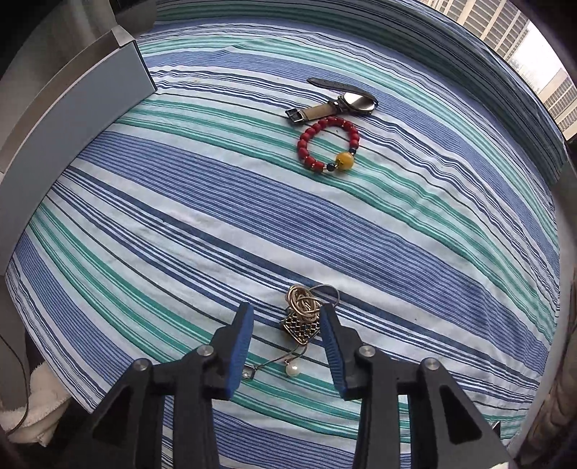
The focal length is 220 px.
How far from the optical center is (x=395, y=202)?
0.599 feet

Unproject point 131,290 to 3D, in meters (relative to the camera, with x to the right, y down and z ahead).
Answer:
(-0.136, 0.037, 0.158)

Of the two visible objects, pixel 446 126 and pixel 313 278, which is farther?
pixel 446 126

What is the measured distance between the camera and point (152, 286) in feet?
0.52

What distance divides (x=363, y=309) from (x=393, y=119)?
214 mm

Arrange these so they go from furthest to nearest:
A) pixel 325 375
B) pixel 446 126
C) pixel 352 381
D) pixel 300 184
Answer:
1. pixel 446 126
2. pixel 300 184
3. pixel 325 375
4. pixel 352 381

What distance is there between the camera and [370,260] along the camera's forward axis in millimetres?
170

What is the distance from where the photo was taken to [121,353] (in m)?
0.14

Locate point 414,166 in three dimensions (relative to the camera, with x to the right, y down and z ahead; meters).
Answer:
(0.134, -0.087, 0.194)

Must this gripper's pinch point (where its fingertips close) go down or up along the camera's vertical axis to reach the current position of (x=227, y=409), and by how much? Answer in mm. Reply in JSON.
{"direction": "down", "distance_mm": 93}

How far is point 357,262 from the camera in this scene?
170 mm

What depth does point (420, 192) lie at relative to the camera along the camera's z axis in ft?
0.61

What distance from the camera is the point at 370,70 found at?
0.23 meters

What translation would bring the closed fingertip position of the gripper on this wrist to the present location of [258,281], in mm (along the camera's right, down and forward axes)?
(-22, -12, 35)

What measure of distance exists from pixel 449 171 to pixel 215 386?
28.7 cm

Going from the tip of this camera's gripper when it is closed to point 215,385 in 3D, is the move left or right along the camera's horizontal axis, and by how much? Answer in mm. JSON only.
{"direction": "left", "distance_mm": 25}

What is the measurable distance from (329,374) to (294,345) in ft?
0.12

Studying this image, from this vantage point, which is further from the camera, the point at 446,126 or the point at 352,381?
the point at 446,126

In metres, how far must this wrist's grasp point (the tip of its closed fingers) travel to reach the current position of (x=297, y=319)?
0.03

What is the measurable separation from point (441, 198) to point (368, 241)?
4.16 inches

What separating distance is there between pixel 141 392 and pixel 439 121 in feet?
1.25

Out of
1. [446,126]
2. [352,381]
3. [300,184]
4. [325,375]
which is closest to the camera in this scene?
[352,381]

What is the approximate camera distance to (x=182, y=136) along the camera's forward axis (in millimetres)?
192

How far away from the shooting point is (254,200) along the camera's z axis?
178mm

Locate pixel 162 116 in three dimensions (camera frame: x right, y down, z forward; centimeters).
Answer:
(-14.7, -15.7, 19.9)

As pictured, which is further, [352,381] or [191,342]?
[191,342]
